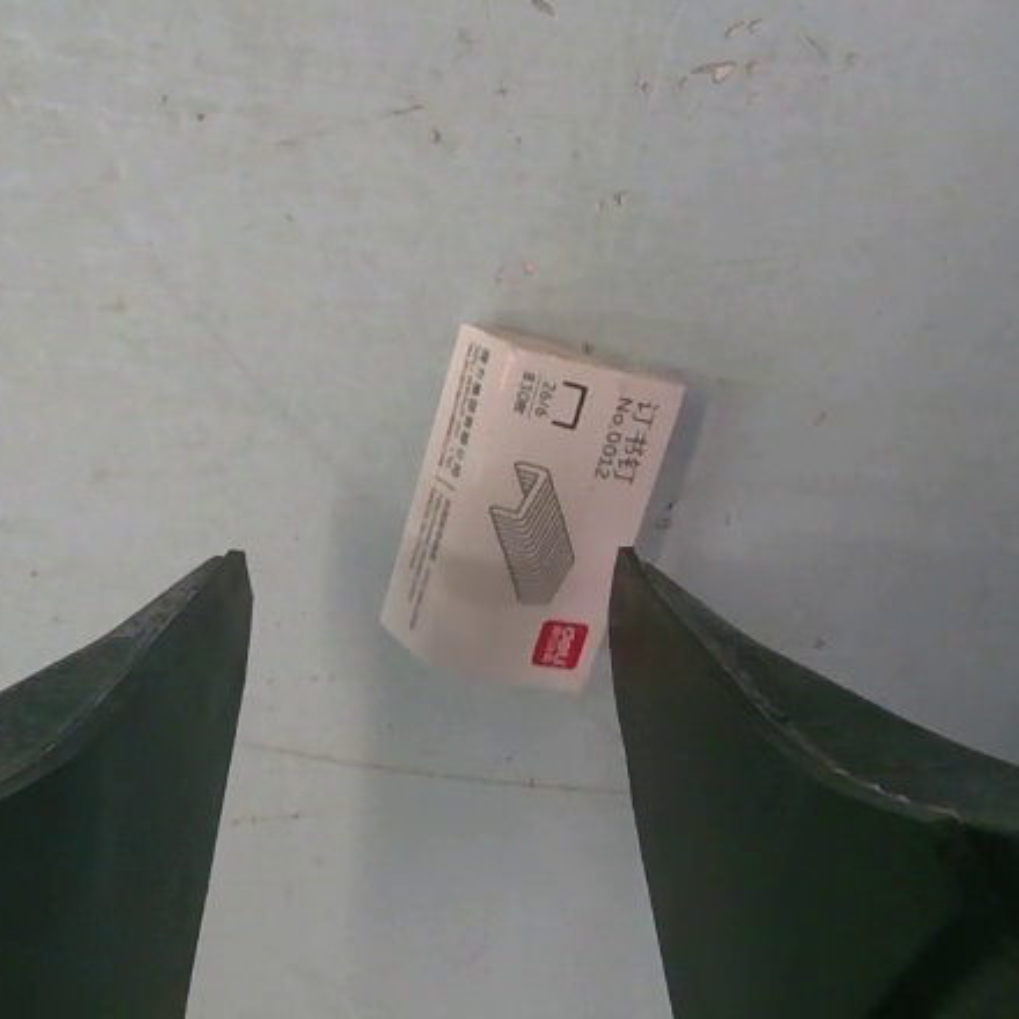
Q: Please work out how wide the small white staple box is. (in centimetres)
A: Around 3.5 cm.
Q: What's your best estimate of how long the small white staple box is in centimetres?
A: Around 5.4 cm.
